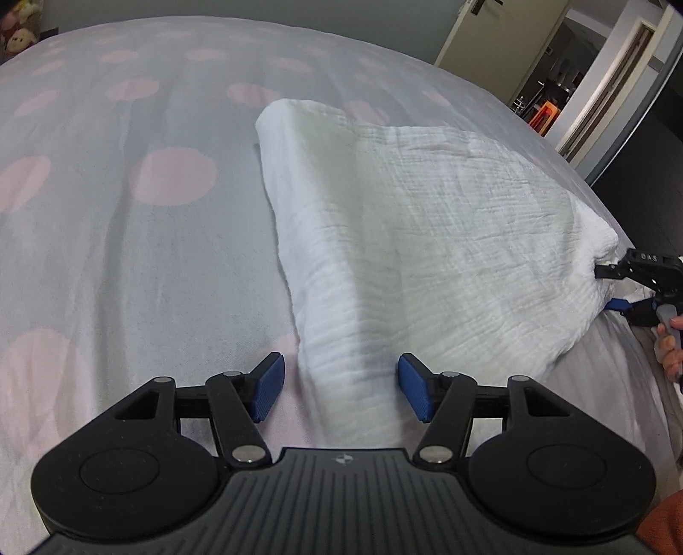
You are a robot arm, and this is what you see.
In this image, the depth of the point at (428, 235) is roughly 0.241 m.
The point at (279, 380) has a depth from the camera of 0.133 m.
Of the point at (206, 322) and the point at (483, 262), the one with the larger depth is the point at (483, 262).
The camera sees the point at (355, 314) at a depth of 0.150 m.
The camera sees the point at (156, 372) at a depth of 0.125 m.
